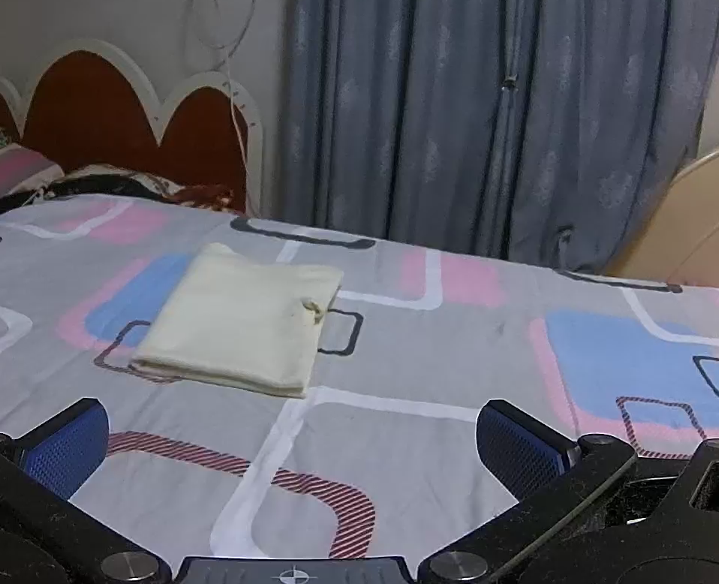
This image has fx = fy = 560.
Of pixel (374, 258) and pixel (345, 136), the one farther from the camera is pixel (345, 136).
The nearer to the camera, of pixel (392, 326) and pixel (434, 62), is pixel (392, 326).
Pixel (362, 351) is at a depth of 65.0 cm.
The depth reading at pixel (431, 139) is 171.9 cm.
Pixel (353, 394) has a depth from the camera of 57.4 cm.
